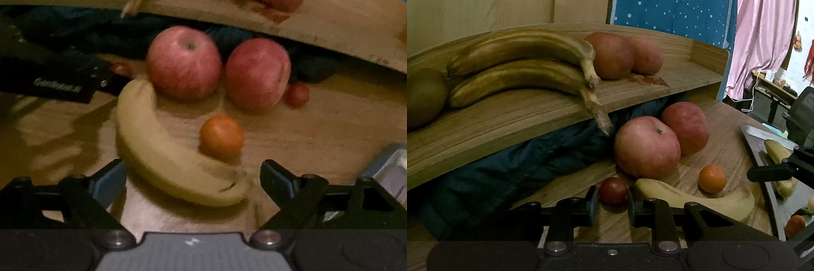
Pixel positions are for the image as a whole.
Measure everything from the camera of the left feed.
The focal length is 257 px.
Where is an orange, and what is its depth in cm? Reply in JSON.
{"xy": [221, 136], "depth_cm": 17.7}
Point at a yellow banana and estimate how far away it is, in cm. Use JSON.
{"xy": [170, 156], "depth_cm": 14.9}
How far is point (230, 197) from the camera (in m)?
0.141
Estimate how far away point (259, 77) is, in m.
0.198
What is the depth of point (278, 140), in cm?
21.2
